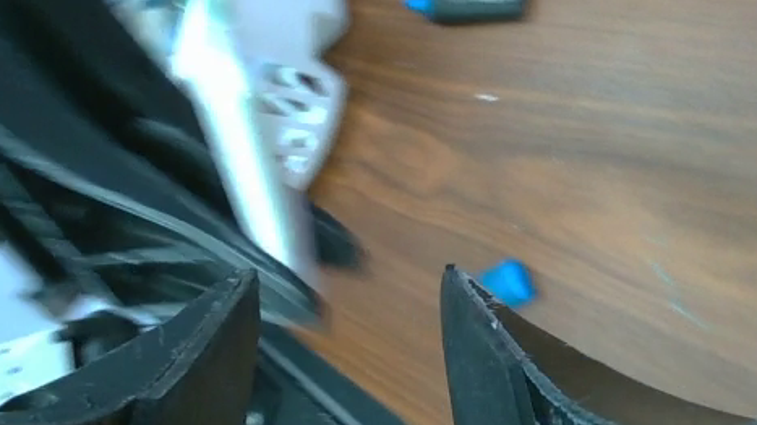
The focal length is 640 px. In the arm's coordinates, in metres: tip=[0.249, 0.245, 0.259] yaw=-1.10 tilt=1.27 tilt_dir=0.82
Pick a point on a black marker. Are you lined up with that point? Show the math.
Black marker: pixel (482, 0)
Spot straight below the gripper: (716, 321)
Error right in the picture ≈ -0.104 m
Error up in the picture ≈ 0.209 m
Picture right, in the arm's axes = (cos(yaw), sin(yaw)) = (cos(-1.10), sin(-1.10)) = (0.454, -0.891)
Picture up, in the arm's axes = (-sin(yaw), cos(yaw)) = (0.891, 0.454)
Move = error right × picture right + error up × picture up = -0.104 × (0.454, -0.891) + 0.209 × (0.891, 0.454) = (0.139, 0.188) m
New position = tip + move = (0.249, 0.245) + (0.139, 0.188) = (0.388, 0.433) m
Distance to move = √(0.139² + 0.188²) = 0.234 m
Lined up (within 0.02 m)? 0.234 ≥ 0.02, so no
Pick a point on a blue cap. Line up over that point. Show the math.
Blue cap: pixel (508, 279)
Spot straight below the gripper: (716, 321)
Error right in the picture ≈ -0.105 m
Error up in the picture ≈ 0.029 m
Picture right, in the arm's axes = (cos(yaw), sin(yaw)) = (cos(-1.10), sin(-1.10)) = (0.454, -0.891)
Picture up, in the arm's axes = (-sin(yaw), cos(yaw)) = (0.891, 0.454)
Move = error right × picture right + error up × picture up = -0.105 × (0.454, -0.891) + 0.029 × (0.891, 0.454) = (-0.022, 0.107) m
New position = tip + move = (0.249, 0.245) + (-0.022, 0.107) = (0.227, 0.352) m
Distance to move = √((-0.022)² + 0.107²) = 0.109 m
Lined up before moving (within 0.02 m)? 0.109 ≥ 0.02, so no
